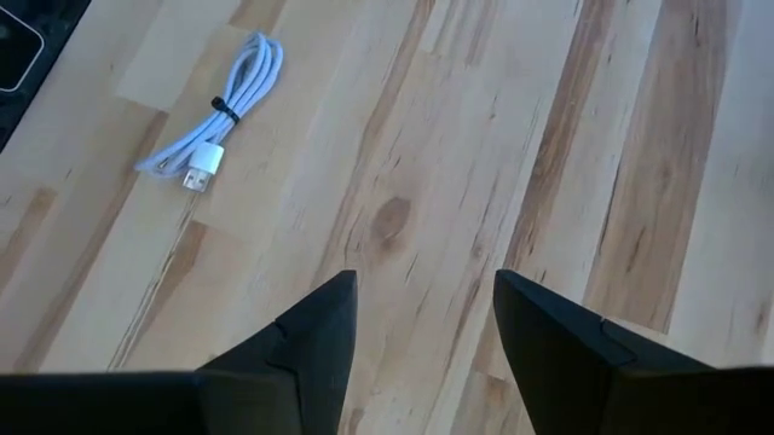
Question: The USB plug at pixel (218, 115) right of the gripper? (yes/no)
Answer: no

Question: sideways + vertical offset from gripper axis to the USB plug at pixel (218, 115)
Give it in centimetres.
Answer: 11.4 centimetres to the left, then 3.2 centimetres up

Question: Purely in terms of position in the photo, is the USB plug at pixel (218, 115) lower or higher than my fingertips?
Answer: higher

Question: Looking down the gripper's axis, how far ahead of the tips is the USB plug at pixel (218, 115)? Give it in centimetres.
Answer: approx. 13.9 centimetres

